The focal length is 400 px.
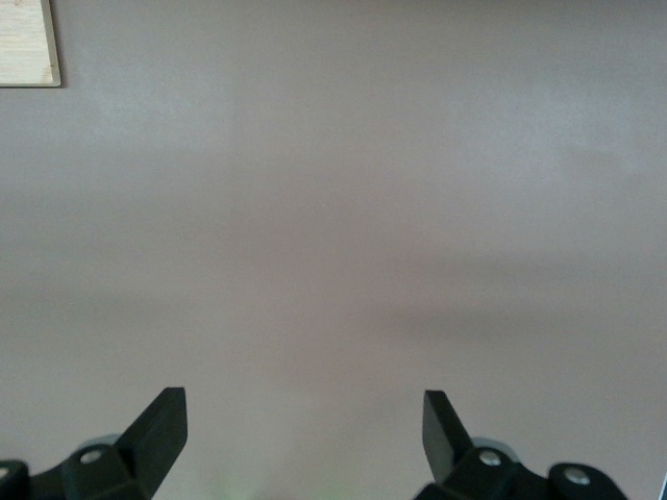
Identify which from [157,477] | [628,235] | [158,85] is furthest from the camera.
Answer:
[628,235]

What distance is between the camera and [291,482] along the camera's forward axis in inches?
26.02

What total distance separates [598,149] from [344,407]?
53.6 cm

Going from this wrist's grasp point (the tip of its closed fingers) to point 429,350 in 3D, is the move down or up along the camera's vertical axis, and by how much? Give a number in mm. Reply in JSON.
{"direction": "down", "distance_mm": 93}

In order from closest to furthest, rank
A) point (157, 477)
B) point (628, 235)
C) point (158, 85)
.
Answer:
point (157, 477) < point (158, 85) < point (628, 235)

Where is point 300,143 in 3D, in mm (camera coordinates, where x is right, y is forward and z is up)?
(-48, 548, 148)

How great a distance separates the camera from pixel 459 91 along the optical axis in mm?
542

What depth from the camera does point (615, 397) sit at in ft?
2.13

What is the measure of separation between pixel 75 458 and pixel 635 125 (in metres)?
0.71

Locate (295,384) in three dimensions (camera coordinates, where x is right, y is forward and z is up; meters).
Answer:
(-0.063, 0.624, -0.207)

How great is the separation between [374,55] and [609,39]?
12.46 inches

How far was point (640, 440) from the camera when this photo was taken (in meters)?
0.67

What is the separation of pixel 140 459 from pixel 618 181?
2.213 feet

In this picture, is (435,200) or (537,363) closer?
(435,200)

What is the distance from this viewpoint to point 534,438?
0.66m

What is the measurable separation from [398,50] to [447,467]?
52.8 centimetres

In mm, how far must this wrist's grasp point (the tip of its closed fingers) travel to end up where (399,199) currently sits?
439

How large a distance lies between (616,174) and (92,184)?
2.422ft

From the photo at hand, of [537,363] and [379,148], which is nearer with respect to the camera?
[379,148]

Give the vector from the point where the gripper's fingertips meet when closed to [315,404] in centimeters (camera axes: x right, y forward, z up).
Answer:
(-2.2, 46.8, -18.1)

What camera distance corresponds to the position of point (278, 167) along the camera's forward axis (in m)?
0.55

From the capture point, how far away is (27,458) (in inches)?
24.85

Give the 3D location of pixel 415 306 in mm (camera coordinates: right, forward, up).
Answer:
(119, 605, -83)

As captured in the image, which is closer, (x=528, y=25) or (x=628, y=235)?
(x=528, y=25)

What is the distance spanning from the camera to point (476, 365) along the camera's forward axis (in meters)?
0.63

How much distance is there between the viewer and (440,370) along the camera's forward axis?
2.062ft

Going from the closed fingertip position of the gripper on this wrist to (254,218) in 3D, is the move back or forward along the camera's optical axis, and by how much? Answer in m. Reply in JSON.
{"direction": "forward", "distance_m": 0.403}
